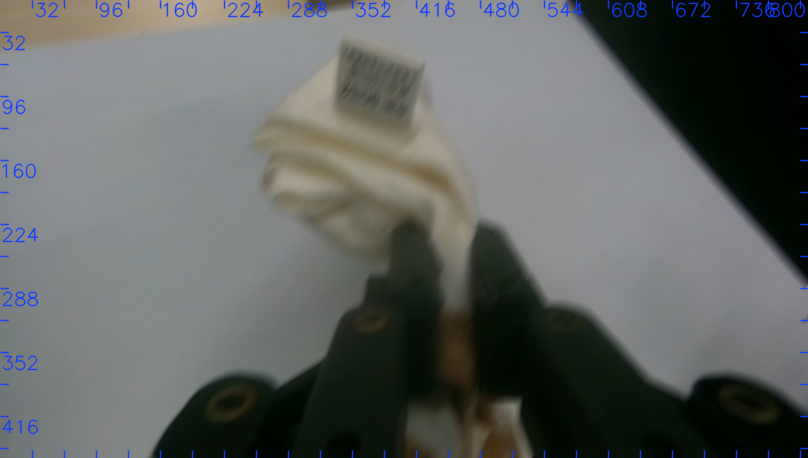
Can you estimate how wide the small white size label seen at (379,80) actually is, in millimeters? For the small white size label seen at (379,80), the width is 20 mm.
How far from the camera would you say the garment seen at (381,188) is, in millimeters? The garment seen at (381,188) lies at roughly 94 mm from the camera.
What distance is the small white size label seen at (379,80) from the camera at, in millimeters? The camera depth at the small white size label seen at (379,80) is 97 mm.
